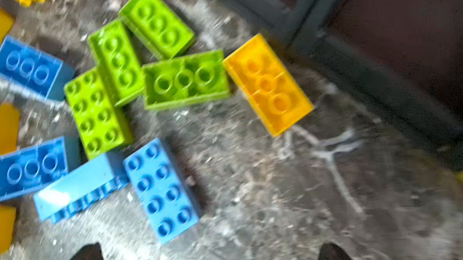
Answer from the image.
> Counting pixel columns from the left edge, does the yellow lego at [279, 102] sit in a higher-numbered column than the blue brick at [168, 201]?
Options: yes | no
yes
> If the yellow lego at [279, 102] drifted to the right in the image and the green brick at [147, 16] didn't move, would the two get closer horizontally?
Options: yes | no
no
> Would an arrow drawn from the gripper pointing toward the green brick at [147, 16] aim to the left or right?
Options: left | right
left
